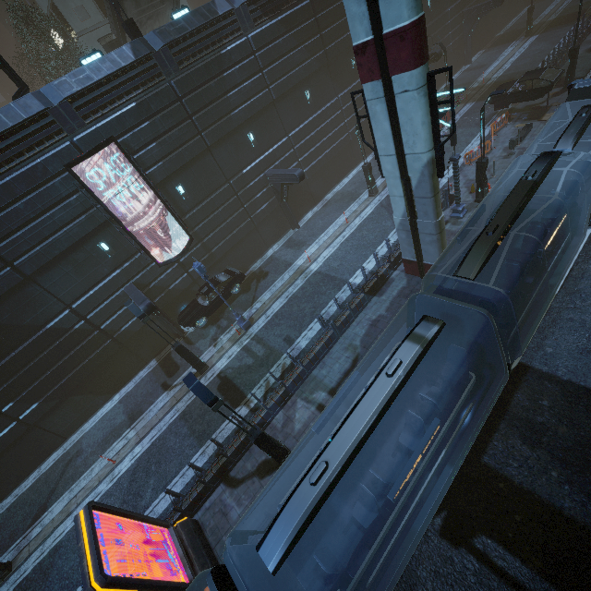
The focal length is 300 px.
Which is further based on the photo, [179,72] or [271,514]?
[179,72]

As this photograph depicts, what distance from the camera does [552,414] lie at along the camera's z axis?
10180 mm

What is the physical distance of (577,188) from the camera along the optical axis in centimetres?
1065

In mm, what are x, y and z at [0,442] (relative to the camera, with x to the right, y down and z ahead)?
(-15671, 7823, 15695)

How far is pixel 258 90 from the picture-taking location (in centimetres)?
1925

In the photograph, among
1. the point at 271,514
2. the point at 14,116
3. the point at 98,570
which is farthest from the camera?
the point at 14,116

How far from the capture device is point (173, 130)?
662 inches

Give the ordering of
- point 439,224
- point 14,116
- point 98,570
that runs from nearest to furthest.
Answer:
point 98,570, point 439,224, point 14,116

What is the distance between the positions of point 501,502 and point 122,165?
2156 cm

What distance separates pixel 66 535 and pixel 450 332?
18.6 m

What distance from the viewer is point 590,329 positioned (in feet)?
37.6

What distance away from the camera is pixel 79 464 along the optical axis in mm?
16109

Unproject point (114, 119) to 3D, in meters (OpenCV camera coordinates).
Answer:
(-9.16, -8.88, 14.92)

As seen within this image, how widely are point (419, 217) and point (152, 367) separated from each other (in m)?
18.0

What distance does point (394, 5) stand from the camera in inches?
313

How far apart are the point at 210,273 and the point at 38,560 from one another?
16388mm

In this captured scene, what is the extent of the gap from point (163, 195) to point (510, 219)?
17.1m

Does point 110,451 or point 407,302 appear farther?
point 110,451

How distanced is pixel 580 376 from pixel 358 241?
41.2 feet

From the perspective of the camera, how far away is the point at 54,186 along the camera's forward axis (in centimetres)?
1420

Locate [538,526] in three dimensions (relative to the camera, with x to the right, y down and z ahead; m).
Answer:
(7.05, 6.70, 8.56)

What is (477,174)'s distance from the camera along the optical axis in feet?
53.2

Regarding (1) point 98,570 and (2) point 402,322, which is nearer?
(1) point 98,570
